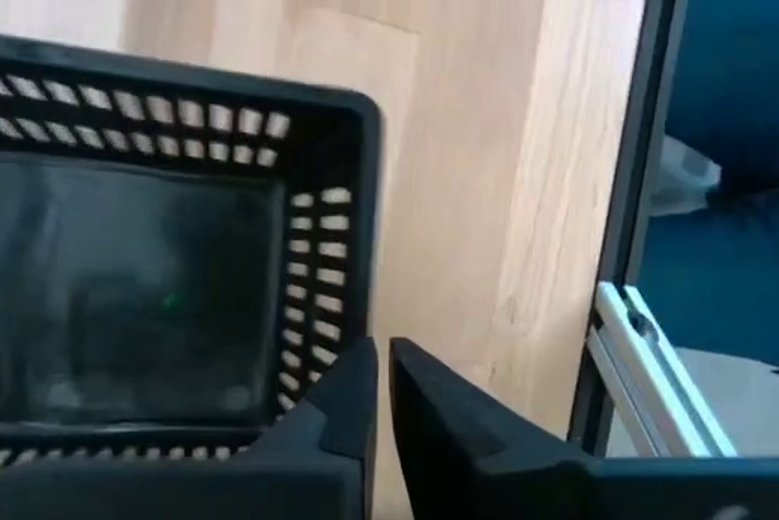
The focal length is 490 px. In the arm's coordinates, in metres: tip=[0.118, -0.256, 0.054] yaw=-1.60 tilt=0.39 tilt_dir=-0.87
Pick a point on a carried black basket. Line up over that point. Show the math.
Carried black basket: at (113, 203)
Where the gripper would land: (321, 322)
Error right in the image ~ -0.064 m
Error up in the image ~ 0.038 m
Image right, in the arm's axes = (cos(yaw), sin(yaw)) = (cos(-1.60), sin(-1.60)) = (-0.029, -1.000)
Image up, in the arm's axes = (-sin(yaw), cos(yaw)) = (1.000, -0.029)
Move = error right * image right + error up * image up = -0.064 * (-0.029, -1.000) + 0.038 * (1.000, -0.029) = (0.040, 0.063) m
Target = tip + move = (0.118, -0.256) + (0.040, 0.063) = (0.158, -0.193) m
Length of the move = sqrt(0.040**2 + 0.063**2) = 0.075 m
Lined up before moving (within 0.02 m)? 0.075 >= 0.02, so no
